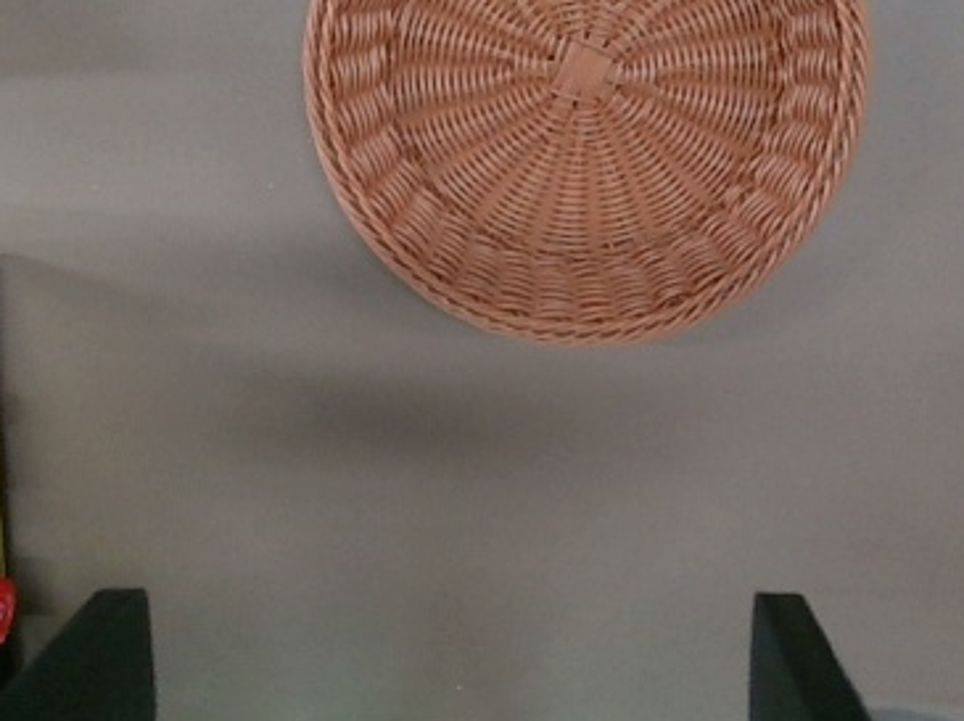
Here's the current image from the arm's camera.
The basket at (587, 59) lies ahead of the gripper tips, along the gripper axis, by 43 cm.
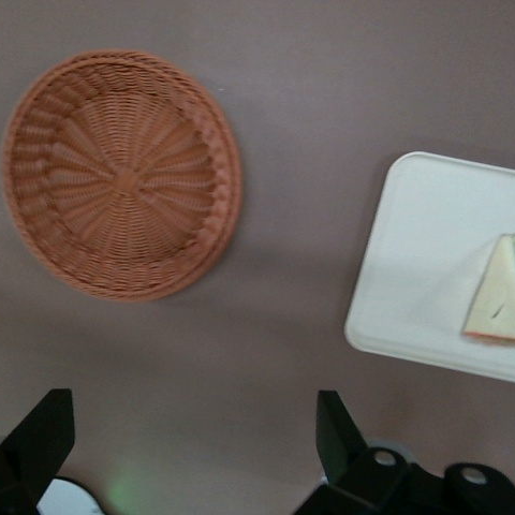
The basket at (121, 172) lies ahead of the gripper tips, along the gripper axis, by 38 cm.
